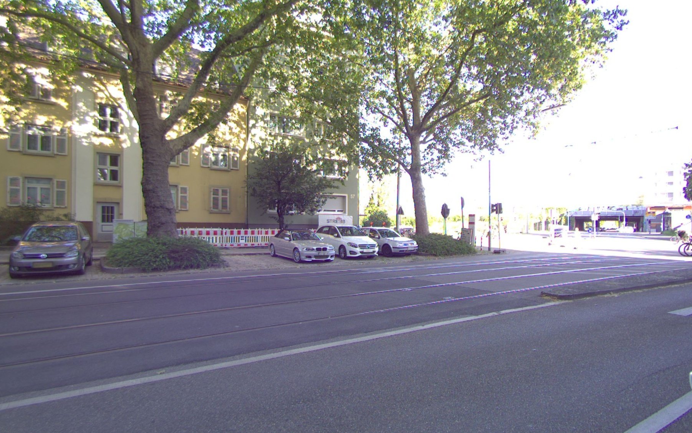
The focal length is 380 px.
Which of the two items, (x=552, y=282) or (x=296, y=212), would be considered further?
(x=296, y=212)

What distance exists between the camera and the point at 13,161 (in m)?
20.7

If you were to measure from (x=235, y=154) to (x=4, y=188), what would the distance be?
13.1 meters

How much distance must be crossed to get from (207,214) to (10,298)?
19.9m

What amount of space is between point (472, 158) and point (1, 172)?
28297 millimetres

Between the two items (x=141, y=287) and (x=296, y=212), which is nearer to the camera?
(x=141, y=287)

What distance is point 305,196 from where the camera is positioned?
25.3 metres

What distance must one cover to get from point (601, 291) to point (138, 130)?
1497 centimetres

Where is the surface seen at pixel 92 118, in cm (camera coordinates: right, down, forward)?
(-1521, -563, 2264)

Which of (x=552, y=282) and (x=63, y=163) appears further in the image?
(x=63, y=163)

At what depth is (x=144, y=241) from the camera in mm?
13263

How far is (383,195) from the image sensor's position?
68039 mm

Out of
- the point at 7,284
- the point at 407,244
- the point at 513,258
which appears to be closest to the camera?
the point at 7,284

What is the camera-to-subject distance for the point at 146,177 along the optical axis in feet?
45.4

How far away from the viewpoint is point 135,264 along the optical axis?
40.2ft

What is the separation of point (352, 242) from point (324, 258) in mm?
1481

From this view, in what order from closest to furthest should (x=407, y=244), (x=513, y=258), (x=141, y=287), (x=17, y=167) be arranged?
(x=141, y=287) < (x=513, y=258) < (x=407, y=244) < (x=17, y=167)

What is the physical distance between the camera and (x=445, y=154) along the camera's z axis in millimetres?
24499

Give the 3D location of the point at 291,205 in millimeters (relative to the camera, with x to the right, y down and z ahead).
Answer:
(-4288, -799, 29962)

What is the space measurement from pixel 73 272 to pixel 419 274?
1046cm

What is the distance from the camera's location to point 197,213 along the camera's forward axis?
2610 cm

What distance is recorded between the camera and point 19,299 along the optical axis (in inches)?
273

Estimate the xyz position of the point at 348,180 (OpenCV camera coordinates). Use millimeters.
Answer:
(222, -2956, 32535)
